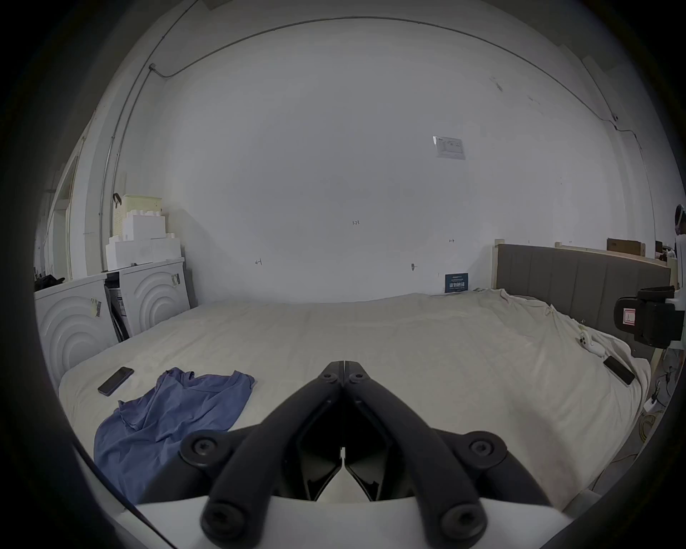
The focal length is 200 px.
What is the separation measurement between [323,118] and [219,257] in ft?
3.909

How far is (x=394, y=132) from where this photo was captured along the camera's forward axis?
1068 mm

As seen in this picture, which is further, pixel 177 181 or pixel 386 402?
pixel 177 181

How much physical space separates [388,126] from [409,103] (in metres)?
0.275

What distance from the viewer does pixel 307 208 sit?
1.183 meters

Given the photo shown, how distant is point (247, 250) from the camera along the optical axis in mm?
1243

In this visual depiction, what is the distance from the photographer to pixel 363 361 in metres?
0.544

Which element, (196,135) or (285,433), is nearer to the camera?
(285,433)

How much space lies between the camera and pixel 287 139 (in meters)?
1.109

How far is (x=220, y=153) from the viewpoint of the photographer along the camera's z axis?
1.135 meters

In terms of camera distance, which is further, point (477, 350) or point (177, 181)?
point (177, 181)

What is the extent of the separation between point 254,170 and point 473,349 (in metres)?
1.508

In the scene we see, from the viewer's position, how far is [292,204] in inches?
46.56

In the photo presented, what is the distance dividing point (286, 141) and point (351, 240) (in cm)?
80.3

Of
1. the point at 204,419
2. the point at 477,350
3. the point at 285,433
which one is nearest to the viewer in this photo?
the point at 285,433

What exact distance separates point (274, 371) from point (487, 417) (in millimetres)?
534

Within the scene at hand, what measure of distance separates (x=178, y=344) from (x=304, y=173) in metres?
1.140

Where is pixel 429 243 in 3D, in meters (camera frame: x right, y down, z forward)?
(0.535, -0.199, 1.177)

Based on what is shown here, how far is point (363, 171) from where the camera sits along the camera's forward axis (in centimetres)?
112.7

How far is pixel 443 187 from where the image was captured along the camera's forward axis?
111.2 centimetres

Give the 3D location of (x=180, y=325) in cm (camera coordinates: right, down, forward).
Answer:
(-81.5, 25.0, 78.2)

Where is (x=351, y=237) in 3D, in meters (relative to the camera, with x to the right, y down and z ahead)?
(0.047, -0.226, 1.197)

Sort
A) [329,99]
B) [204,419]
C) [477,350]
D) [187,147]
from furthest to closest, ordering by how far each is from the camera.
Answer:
1. [187,147]
2. [329,99]
3. [477,350]
4. [204,419]
